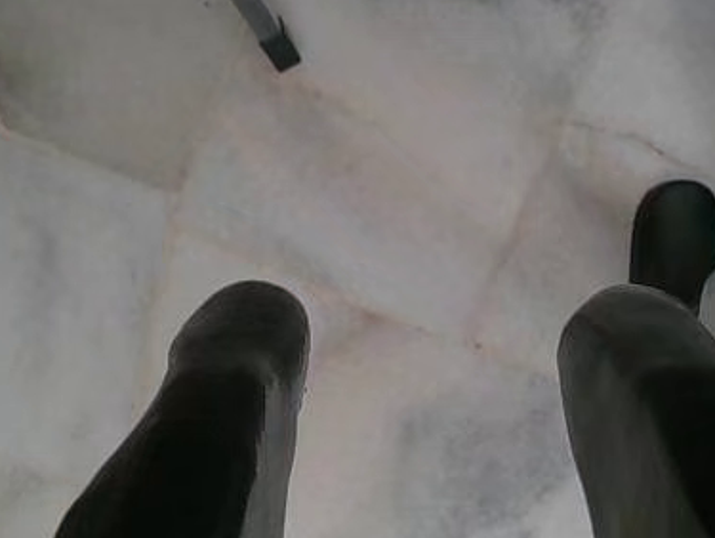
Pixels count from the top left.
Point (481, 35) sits 0.60m from the camera.
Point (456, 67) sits 0.60m from the camera.
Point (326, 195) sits 0.63m from the camera.
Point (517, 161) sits 0.60m from the camera.
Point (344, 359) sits 0.63m from the camera.
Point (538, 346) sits 0.61m from the camera.
